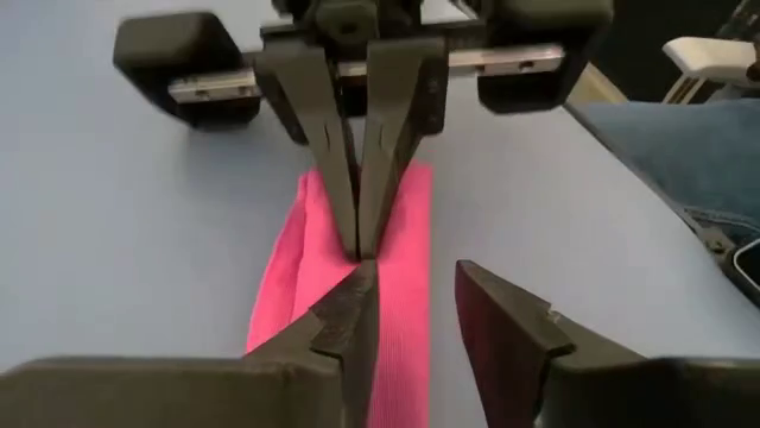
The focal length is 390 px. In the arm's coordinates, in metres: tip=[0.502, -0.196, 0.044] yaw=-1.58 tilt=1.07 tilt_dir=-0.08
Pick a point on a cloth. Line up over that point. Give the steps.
Cloth: pixel (310, 266)
Going straight down, the gripper lands at: (399, 337)
Gap right in the picture: about -0.032 m
Gap up in the picture: about 0.014 m
Picture right, in the arm's axes = (cos(yaw), sin(yaw)) = (cos(-1.58), sin(-1.58)) = (-0.009, -1.000)
Picture up, in the arm's axes = (-sin(yaw), cos(yaw)) = (1.000, -0.009)
Move = gap right * picture right + gap up * picture up = -0.032 * (-0.009, -1.000) + 0.014 * (1.000, -0.009) = (0.014, 0.032) m
New position = tip + move = (0.502, -0.196) + (0.014, 0.032) = (0.516, -0.164) m
Length of the move = sqrt(0.014^2 + 0.032^2) = 0.035 m
Lined up before the move (within 0.02 m)? 0.035 >= 0.02, so no
